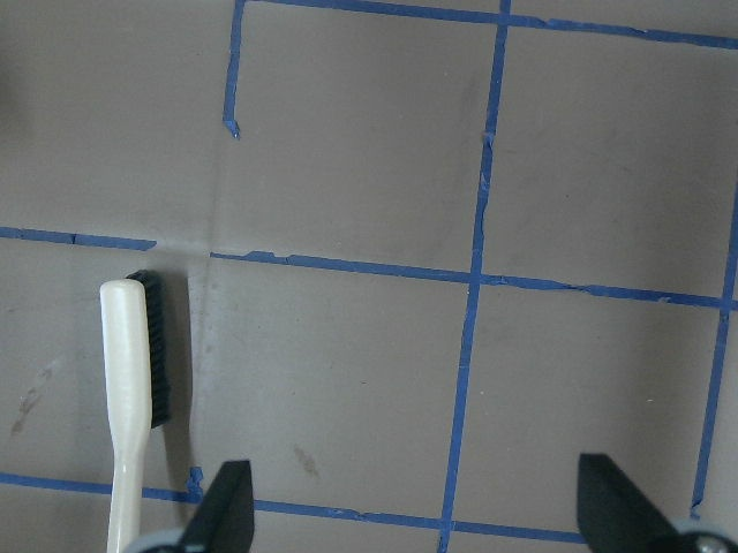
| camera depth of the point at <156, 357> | 504 mm |
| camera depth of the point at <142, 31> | 493 mm |
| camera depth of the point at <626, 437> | 511 mm |
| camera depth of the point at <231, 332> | 509 mm |
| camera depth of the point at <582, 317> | 504 mm |
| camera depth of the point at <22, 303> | 510 mm |
